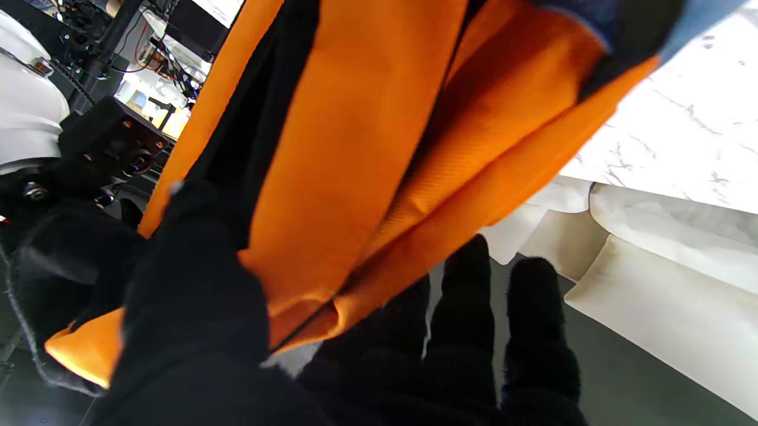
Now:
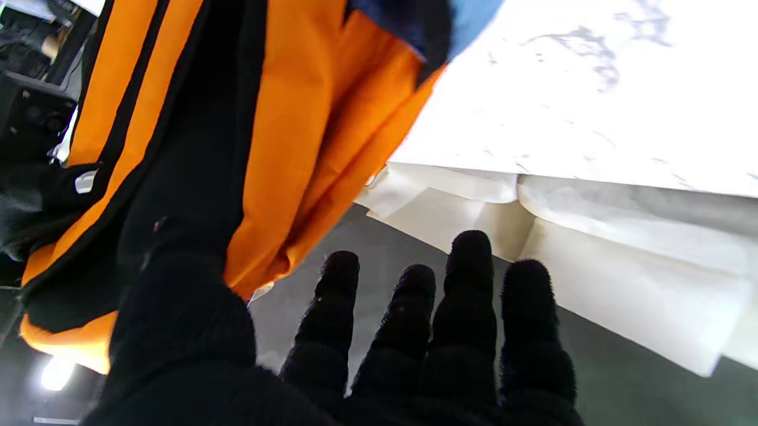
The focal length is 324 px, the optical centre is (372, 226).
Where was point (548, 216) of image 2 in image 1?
[625, 235]
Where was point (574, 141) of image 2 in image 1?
[708, 155]
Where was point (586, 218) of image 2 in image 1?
[675, 243]
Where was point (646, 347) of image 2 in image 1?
[733, 404]
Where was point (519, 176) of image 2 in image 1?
[596, 185]
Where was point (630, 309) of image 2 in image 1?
[719, 357]
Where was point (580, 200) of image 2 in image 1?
[670, 221]
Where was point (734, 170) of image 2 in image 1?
out of view
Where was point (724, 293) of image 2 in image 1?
out of view
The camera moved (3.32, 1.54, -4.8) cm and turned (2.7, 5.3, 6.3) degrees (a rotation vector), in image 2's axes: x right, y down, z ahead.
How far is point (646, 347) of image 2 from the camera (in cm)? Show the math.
Match in image 1: (733, 404)
Lens distortion: too large to triangulate
Depth ≈ 47.4 cm
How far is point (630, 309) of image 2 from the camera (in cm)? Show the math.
Match in image 1: (719, 357)
Lens distortion: too large to triangulate
Depth ≈ 50.0 cm
